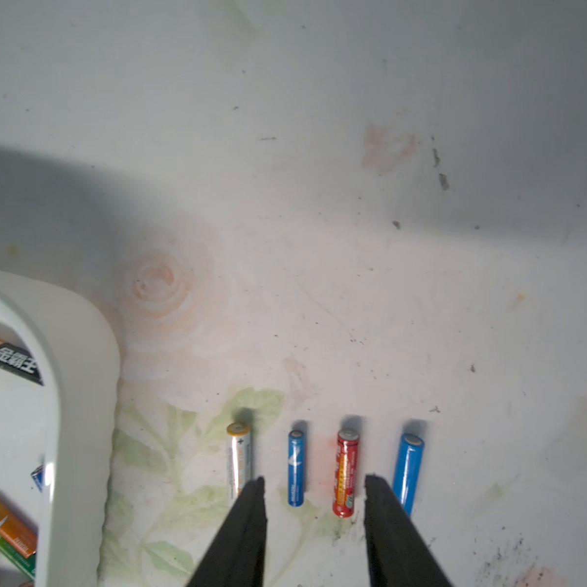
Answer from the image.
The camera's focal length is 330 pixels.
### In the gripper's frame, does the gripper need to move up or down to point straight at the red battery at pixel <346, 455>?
down

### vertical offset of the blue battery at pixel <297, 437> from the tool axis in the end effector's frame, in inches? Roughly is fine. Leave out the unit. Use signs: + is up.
-3

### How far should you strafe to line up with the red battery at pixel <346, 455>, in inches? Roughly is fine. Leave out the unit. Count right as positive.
+1

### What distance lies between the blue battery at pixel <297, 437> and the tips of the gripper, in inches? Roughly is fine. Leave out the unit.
4

